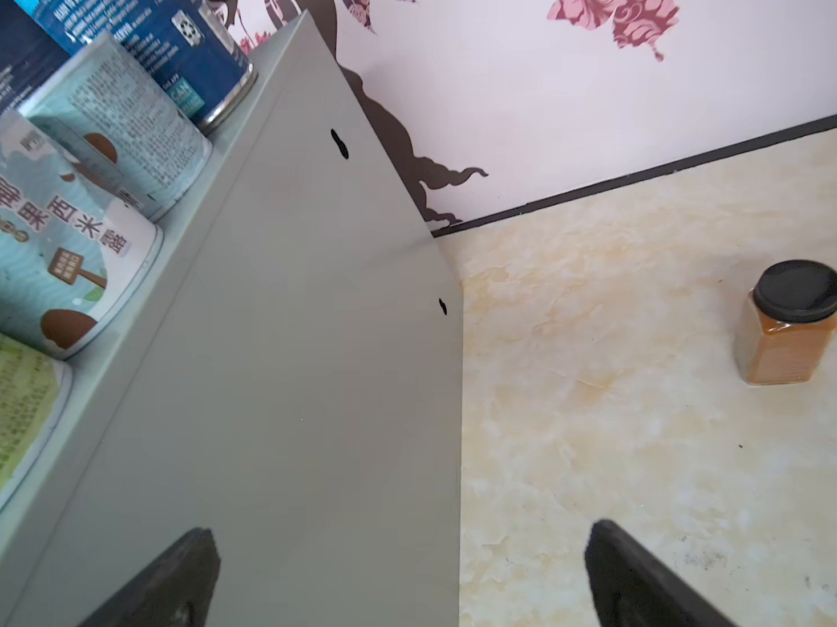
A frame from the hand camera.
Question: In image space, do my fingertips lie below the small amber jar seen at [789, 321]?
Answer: Yes.

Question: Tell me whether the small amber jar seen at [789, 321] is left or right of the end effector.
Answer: Right.

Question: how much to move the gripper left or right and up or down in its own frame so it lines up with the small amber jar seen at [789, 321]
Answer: 271 mm right; 30 mm down.

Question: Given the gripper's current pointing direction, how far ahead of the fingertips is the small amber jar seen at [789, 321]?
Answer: 171 mm.

